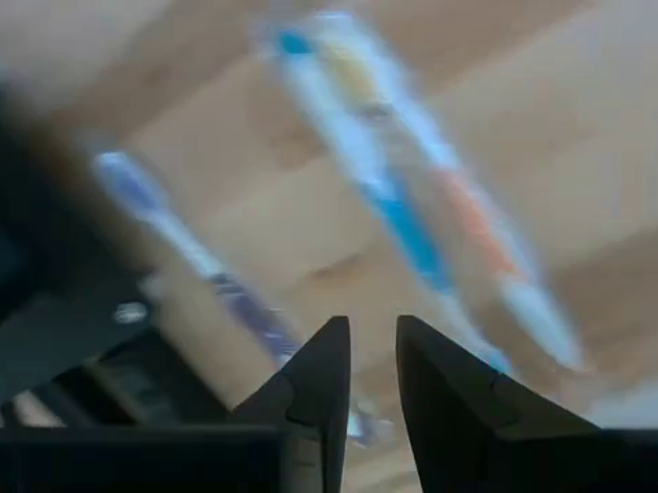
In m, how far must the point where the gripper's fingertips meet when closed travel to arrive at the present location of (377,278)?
0.085

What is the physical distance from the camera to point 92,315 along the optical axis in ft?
0.615

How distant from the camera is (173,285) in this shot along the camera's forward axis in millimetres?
204

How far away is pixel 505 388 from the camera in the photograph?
0.223ft

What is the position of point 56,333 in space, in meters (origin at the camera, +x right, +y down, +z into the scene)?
(-0.116, 0.037, 0.190)

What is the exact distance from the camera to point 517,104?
0.517 feet

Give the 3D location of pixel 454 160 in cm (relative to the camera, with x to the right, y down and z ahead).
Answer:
(4.8, -3.3, 16.8)

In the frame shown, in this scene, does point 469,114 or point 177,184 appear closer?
point 469,114

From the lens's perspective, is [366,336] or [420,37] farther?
[366,336]

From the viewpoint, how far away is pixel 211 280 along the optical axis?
0.201 metres

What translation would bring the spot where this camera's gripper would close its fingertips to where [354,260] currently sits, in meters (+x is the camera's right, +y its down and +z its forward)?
(-0.002, -0.014, 0.082)

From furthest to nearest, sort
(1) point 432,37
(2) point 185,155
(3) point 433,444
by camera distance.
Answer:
(2) point 185,155
(1) point 432,37
(3) point 433,444

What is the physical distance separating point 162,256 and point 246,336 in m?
0.053

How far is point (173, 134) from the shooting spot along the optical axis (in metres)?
0.174

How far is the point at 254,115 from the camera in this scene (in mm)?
168

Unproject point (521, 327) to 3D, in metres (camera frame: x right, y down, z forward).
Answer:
(0.087, 0.037, 0.197)

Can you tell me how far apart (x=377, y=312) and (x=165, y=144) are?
0.114m

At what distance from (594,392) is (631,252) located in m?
0.075

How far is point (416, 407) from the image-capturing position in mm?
87

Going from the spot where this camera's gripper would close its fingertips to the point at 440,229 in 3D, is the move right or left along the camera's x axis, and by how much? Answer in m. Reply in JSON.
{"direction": "right", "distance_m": 0.033}

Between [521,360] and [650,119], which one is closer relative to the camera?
[650,119]

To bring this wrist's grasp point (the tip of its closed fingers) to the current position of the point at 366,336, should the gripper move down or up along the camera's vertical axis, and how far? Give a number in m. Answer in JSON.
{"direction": "down", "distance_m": 0.022}

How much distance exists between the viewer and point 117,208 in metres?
0.190

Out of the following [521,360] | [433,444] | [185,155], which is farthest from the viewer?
[521,360]

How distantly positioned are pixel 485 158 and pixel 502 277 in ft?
0.173

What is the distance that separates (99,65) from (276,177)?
0.252 feet

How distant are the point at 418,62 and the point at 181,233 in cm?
11.7
